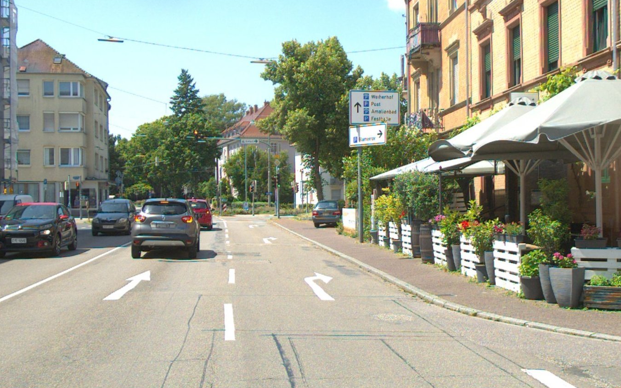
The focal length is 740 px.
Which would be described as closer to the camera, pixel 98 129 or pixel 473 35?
pixel 473 35

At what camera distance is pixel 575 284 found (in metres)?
11.1

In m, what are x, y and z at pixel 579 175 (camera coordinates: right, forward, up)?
(6.67, 18.09, 0.44)

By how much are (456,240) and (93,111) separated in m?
59.3

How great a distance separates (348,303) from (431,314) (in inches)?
59.9

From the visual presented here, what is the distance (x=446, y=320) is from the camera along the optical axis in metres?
10.1

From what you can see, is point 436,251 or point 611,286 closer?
point 611,286

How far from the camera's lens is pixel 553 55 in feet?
65.4

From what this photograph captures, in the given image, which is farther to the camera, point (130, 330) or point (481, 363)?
point (130, 330)

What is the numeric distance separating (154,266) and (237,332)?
9621 mm

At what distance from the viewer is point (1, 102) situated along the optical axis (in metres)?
39.2

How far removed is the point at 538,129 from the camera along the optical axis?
11.1 meters

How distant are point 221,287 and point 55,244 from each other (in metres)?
9.79

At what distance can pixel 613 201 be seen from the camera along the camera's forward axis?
16.3 m

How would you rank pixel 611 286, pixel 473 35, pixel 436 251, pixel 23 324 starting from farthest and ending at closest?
1. pixel 473 35
2. pixel 436 251
3. pixel 611 286
4. pixel 23 324

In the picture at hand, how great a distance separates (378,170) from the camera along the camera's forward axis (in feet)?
86.3

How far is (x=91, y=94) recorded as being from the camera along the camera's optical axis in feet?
230

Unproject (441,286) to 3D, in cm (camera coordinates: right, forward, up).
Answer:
(248, 1389, -167)

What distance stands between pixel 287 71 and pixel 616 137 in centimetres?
3852

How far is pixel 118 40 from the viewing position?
4004 centimetres

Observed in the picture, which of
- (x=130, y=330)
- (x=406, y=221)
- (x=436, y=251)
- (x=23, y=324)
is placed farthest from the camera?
(x=406, y=221)

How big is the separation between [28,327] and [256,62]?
1342 inches

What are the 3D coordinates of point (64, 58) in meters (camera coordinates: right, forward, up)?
(-23.58, 72.14, 12.35)
